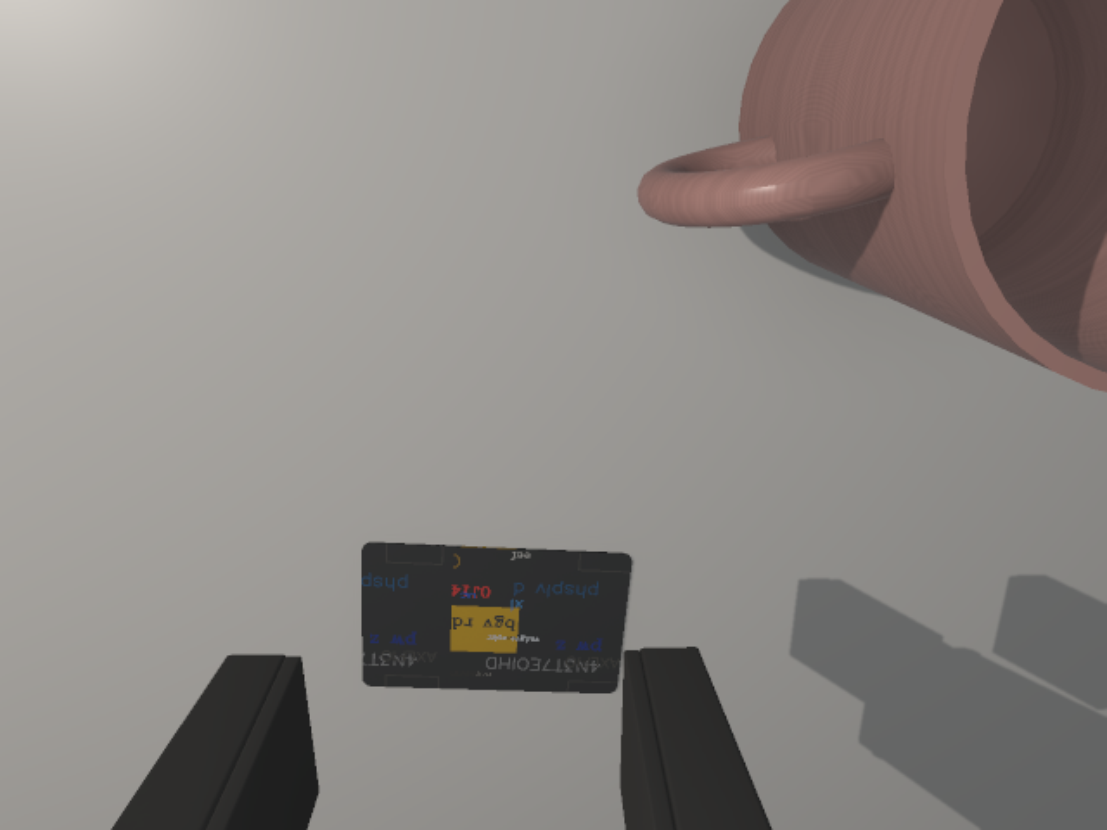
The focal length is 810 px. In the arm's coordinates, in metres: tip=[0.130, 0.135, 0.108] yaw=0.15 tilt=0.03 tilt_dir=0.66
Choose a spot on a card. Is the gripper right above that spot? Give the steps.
Card: at (492, 618)
Spot straight below the gripper: (493, 397)
Offset right in the picture ≈ -0.003 m
Offset up in the picture ≈ -0.075 m
Picture right, in the arm's axes = (cos(yaw), sin(yaw)) = (cos(0.15), sin(0.15)) = (0.989, 0.149)
Picture up, in the arm's axes = (-sin(yaw), cos(yaw)) = (-0.149, 0.989)
Move = offset right × picture right + offset up × picture up = -0.003 × (0.989, 0.149) + (-0.075) × (-0.149, 0.989) = (0.008, -0.075) m
Target = tip + move = (0.130, 0.135) + (0.008, -0.075) = (0.138, 0.060) m
Length of the move = √(0.008² + (-0.075)²) = 0.075 m
Lined up (within 0.02 m)? 0.075 ≥ 0.02, so no
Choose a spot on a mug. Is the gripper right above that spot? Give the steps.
Mug: at (917, 163)
Spot straight below the gripper: (493, 397)
Offset right in the picture ≈ 0.069 m
Offset up in the picture ≈ 0.069 m
Picture right, in the arm's axes = (cos(yaw), sin(yaw)) = (cos(0.15), sin(0.15)) = (0.989, 0.149)
Picture up, in the arm's axes = (-sin(yaw), cos(yaw)) = (-0.149, 0.989)
Move = offset right × picture right + offset up × picture up = 0.069 × (0.989, 0.149) + 0.069 × (-0.149, 0.989) = (0.058, 0.079) m
Target = tip + move = (0.130, 0.135) + (0.058, 0.079) = (0.188, 0.214) m
Length of the move = √(0.058² + 0.079²) = 0.098 m
Lined up (within 0.02 m)? 0.098 ≥ 0.02, so no
